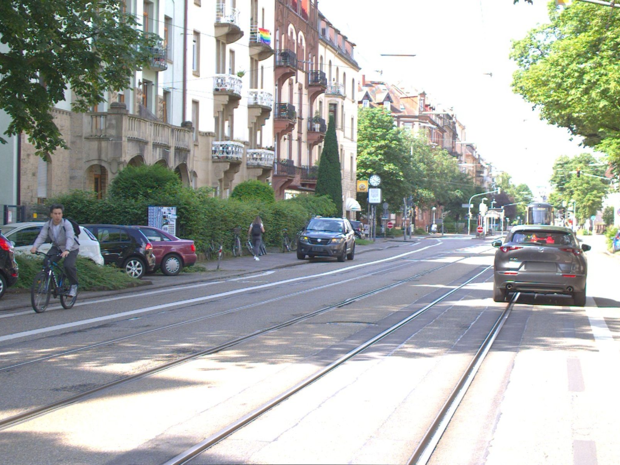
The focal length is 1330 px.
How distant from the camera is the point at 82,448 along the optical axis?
28.1ft

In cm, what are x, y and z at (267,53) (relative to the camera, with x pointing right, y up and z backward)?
(-242, 1029, -7667)

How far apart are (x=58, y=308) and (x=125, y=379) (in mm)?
10523

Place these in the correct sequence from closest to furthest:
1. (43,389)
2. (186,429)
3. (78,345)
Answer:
(186,429) → (43,389) → (78,345)

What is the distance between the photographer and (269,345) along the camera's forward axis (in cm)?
1599

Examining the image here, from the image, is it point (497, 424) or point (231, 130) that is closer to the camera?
point (497, 424)

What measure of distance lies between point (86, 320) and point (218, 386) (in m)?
8.48

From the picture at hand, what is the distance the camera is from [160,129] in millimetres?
52681

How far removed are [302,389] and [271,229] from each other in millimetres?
36164

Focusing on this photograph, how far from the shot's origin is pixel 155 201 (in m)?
44.3

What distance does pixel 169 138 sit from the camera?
53.8m

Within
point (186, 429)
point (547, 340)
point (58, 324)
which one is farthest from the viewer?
point (58, 324)

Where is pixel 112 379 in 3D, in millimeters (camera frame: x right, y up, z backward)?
(-1847, -1365, -12403)

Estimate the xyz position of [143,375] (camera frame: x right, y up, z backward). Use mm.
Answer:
(-1605, -1367, -12789)

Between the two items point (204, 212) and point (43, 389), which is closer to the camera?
point (43, 389)

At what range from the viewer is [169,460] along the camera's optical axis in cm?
826

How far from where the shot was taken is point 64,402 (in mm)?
10780

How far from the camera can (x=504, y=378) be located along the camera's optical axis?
13152 millimetres

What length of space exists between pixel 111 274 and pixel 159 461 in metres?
20.8

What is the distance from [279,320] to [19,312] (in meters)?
4.73

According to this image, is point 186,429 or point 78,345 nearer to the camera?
point 186,429

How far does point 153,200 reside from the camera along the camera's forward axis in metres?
44.5

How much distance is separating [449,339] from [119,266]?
13400 millimetres
